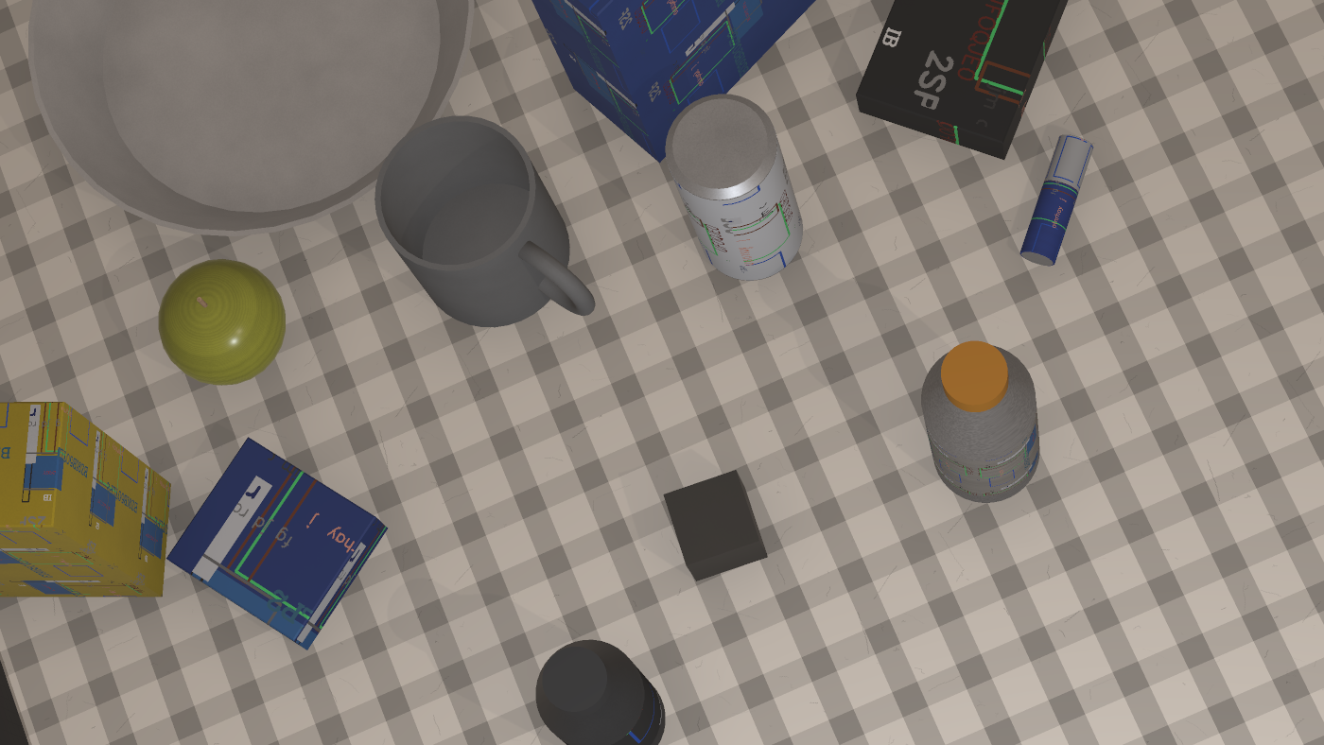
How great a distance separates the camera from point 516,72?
1535 millimetres

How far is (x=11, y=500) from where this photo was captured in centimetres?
133.4

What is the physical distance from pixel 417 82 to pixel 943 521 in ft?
1.199

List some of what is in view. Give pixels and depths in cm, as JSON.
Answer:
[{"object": "block", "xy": [715, 526], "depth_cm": 141.4}, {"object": "can", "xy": [735, 186], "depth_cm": 135.7}]

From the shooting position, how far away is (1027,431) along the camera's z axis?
1349 millimetres

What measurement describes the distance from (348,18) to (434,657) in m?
0.350

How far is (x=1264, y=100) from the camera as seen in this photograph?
147.1cm

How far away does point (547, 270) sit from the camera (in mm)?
1414

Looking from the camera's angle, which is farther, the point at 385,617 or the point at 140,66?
the point at 140,66

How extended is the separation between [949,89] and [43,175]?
48.6cm

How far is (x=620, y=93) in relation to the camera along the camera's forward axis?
143.2cm

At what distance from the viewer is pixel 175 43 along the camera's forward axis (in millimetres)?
1564

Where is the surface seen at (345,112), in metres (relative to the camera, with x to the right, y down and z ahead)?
(-0.167, -0.138, 1.538)

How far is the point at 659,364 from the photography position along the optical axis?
1.480 meters

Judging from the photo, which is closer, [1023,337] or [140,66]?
[1023,337]

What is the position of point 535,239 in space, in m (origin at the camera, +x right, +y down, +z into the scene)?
(-0.062, -0.065, 1.430)

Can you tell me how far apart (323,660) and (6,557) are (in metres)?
0.169
